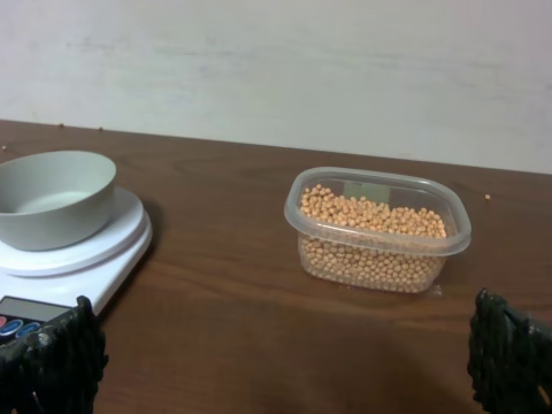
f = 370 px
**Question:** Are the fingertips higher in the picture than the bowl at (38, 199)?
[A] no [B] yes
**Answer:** A

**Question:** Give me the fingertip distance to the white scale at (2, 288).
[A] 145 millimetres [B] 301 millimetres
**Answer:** B

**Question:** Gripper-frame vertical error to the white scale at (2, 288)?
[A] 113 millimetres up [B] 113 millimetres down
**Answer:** B

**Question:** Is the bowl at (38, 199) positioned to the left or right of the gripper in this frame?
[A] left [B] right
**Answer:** A

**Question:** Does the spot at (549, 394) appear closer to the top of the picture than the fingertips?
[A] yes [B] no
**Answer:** B

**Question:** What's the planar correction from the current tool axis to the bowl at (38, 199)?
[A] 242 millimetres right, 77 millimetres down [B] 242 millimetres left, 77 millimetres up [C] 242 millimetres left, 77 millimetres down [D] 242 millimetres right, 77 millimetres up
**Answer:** C

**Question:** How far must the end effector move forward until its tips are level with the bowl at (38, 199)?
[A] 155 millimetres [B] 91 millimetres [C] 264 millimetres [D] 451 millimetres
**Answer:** C

